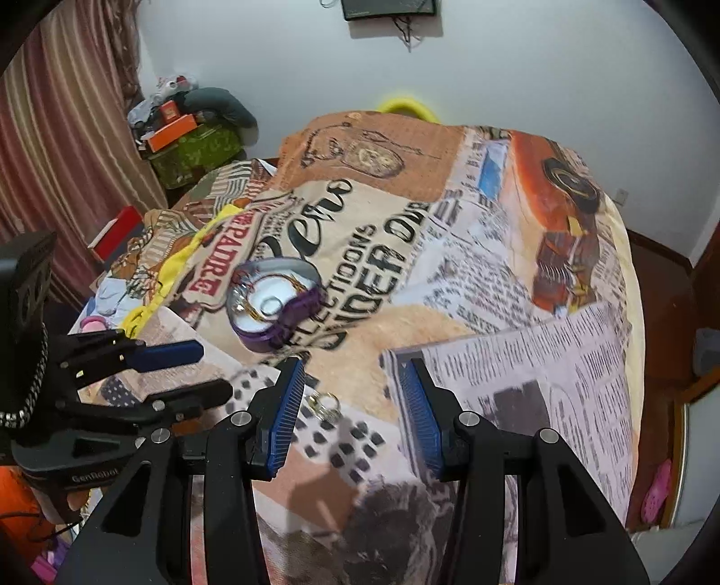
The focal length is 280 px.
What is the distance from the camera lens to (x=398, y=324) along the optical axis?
23.3 centimetres

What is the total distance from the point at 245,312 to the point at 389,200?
0.265m

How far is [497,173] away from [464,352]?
47.3 cm

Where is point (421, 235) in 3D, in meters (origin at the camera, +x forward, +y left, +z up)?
(0.335, -0.088, 0.078)

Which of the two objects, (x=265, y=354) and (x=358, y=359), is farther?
(x=265, y=354)

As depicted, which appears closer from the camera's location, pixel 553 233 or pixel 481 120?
pixel 553 233

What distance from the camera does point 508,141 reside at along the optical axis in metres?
0.500

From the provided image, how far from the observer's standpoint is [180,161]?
1219mm

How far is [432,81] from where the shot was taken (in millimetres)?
934

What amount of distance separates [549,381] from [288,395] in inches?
9.54

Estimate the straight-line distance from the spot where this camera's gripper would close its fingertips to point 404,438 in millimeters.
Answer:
80

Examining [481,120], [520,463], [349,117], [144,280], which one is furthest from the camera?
[481,120]

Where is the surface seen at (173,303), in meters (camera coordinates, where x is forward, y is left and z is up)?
(0.289, 0.215, -0.007)

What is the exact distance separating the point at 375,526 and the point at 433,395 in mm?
109

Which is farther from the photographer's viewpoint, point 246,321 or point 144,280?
point 144,280

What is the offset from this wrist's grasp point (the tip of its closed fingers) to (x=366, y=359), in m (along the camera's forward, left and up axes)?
(0.082, -0.011, -0.011)

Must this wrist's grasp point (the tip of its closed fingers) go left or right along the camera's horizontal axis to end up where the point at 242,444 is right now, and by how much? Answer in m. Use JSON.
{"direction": "left", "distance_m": 0.033}

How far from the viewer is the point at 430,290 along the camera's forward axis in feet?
0.851

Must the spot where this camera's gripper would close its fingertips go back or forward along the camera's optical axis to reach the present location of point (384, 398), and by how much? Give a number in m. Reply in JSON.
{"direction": "forward", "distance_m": 0.063}

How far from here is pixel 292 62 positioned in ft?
3.377

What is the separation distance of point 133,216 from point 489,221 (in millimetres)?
1320

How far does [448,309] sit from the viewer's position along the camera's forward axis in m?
0.240

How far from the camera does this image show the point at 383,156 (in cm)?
52.2

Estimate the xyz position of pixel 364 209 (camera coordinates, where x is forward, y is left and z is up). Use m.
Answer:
(0.377, -0.019, 0.124)

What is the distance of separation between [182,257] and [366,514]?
0.549 meters

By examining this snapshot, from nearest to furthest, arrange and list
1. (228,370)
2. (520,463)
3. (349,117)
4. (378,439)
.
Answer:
(520,463) → (378,439) → (228,370) → (349,117)

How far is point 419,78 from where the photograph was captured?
0.944 m
